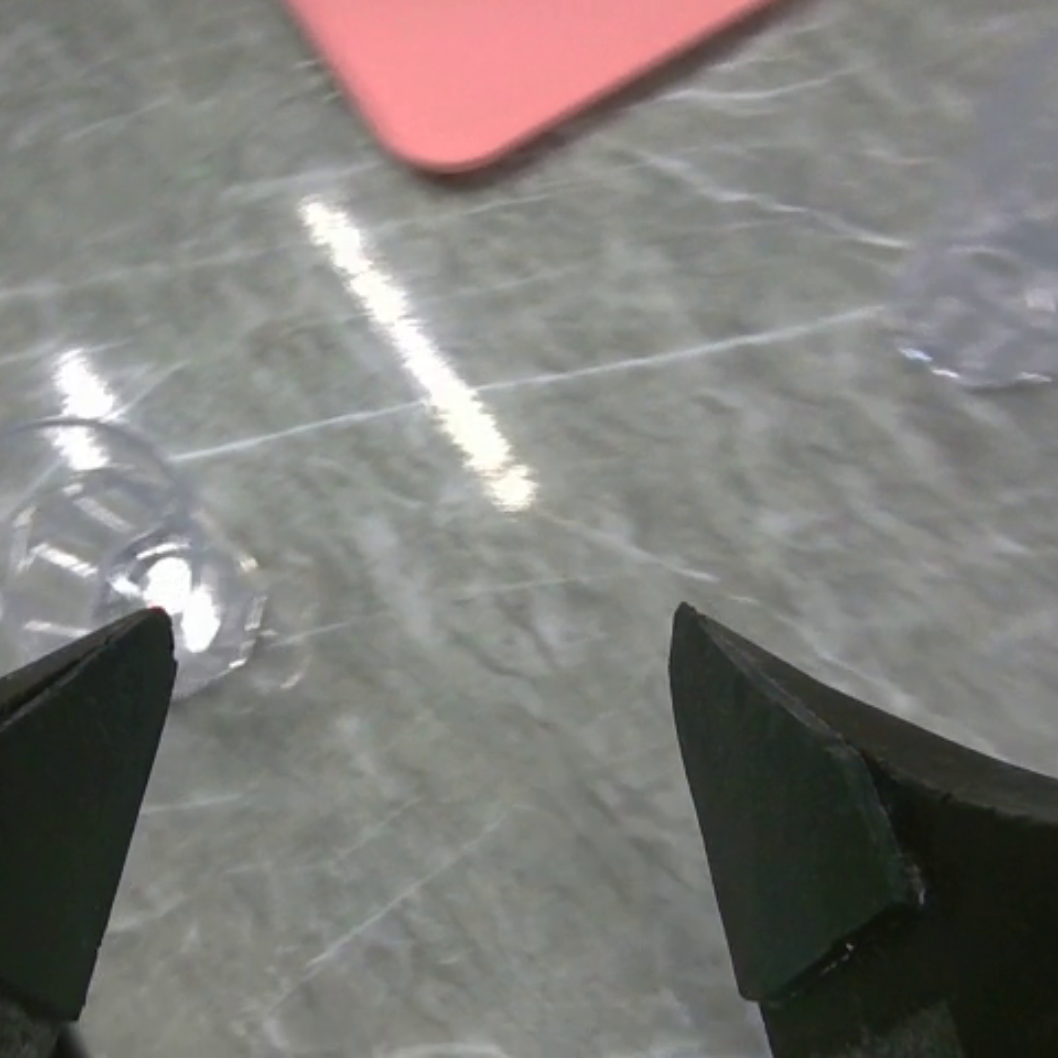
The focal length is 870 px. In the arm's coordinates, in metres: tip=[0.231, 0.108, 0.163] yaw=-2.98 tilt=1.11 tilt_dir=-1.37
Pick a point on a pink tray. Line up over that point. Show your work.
Pink tray: at (452, 82)
Going straight down, the gripper lands at: (473, 679)
Offset right in the image ≈ -0.006 m
Offset up in the image ≈ 0.237 m
Image right, in the arm's axes = (cos(yaw), sin(yaw)) = (cos(-2.98), sin(-2.98)) = (-0.987, -0.161)
Image up, in the arm's axes = (-sin(yaw), cos(yaw)) = (0.161, -0.987)
Move = offset right × image right + offset up × image up = -0.006 × (-0.987, -0.161) + 0.237 × (0.161, -0.987) = (0.044, -0.233) m
Target = tip + move = (0.231, 0.108) + (0.044, -0.233) = (0.275, -0.125) m
Length of the move = √(0.044² + (-0.233)²) = 0.237 m
Already lined up (within 0.02 m)? 0.237 ≥ 0.02, so no
